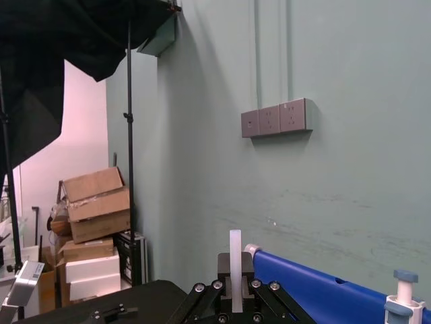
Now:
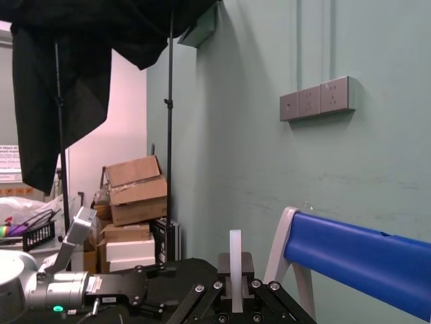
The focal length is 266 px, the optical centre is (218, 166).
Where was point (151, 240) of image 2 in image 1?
[116, 256]
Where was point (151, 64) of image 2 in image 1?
[108, 75]
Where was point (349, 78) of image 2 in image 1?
[306, 100]
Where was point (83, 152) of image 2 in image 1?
[36, 164]
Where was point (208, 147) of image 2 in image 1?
[172, 159]
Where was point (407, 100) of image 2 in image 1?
[358, 124]
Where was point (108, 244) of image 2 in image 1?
[67, 264]
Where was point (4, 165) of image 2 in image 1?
out of view
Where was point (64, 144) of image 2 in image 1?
[11, 163]
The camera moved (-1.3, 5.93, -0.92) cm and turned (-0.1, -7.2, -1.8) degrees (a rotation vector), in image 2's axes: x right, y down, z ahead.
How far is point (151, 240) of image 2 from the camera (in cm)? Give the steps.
Match in image 1: (116, 256)
Lens distortion: small
Without the rotation = (116, 256) rotated by (0.1, 7.2, 1.8) degrees = (150, 249)
Disparity in y = 249 - 240 = 9 px, too small to triangulate
Estimated depth: about 178.5 cm
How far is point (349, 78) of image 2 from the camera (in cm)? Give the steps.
Match in image 1: (306, 100)
Lens distortion: small
Without the rotation = (306, 100) rotated by (0.1, 7.2, 1.8) degrees = (347, 100)
Disparity in y = 100 - 78 = 22 px
Pixels from centre = 100 - 166 = -66 px
Depth = (focal length * move down - pixels from centre * move ahead) / disparity = (266 * 5.93 - (-66) * (-0.92)) / 22 = (1577.38 - 60.72) / 22 = 1516.66 / 22 = 68.9 cm
